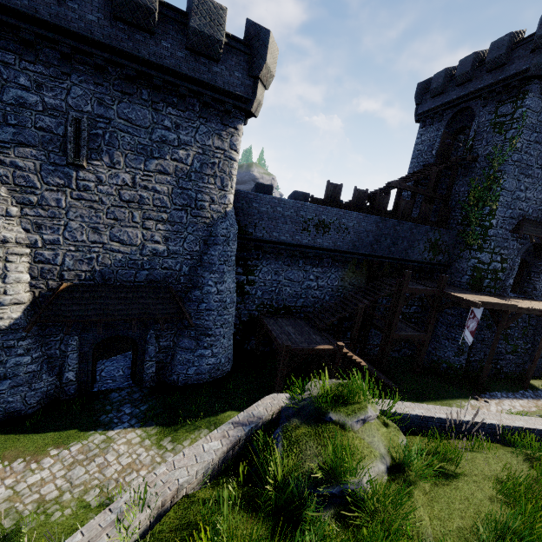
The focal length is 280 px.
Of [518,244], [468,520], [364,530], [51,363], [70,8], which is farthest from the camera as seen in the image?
[518,244]

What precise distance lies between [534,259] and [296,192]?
761 inches

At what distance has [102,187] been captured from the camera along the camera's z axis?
36.9ft

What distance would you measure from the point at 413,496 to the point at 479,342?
19716mm

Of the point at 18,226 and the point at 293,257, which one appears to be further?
the point at 293,257

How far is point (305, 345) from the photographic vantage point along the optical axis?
537 inches

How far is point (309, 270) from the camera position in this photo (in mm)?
18605

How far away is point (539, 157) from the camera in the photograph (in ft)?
61.6

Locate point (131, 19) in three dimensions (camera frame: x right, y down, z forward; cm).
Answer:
(-494, -890, 973)

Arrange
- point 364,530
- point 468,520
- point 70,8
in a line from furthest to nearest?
1. point 70,8
2. point 468,520
3. point 364,530

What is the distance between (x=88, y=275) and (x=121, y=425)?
6.37 meters

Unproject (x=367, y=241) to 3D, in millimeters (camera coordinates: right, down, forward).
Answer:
(6549, -2041, 18881)

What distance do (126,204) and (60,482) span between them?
10.1m

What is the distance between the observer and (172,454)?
1053 cm

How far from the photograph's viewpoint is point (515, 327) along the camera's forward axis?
69.5ft

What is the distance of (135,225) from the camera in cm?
1214

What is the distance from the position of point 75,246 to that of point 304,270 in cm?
1255

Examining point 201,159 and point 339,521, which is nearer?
point 339,521

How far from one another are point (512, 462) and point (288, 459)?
543 centimetres

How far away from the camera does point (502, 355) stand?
20.8 metres

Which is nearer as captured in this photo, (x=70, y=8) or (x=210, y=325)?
(x=70, y=8)

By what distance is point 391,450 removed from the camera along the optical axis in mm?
5816

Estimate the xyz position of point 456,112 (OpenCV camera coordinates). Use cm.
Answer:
(1511, -1294, 2274)
